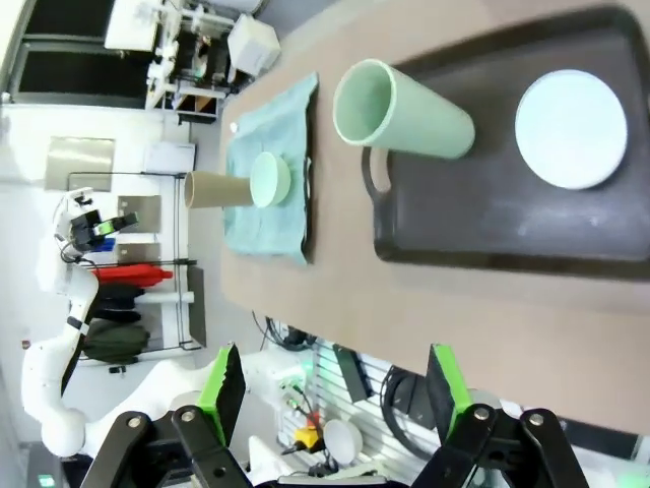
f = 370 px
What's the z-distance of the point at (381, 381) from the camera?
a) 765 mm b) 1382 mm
a)
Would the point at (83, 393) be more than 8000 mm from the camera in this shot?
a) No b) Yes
a)
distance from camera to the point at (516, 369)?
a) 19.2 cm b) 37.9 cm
b)
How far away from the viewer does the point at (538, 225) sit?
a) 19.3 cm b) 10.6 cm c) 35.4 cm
c)
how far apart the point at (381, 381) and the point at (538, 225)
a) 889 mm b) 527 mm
b)
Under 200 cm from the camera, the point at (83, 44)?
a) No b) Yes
a)
